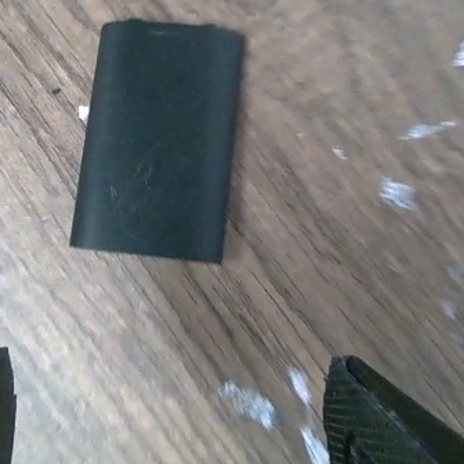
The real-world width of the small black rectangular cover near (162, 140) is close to 40 millimetres.
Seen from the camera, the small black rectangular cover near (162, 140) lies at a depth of 140 millimetres.
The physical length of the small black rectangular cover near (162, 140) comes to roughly 62 millimetres.
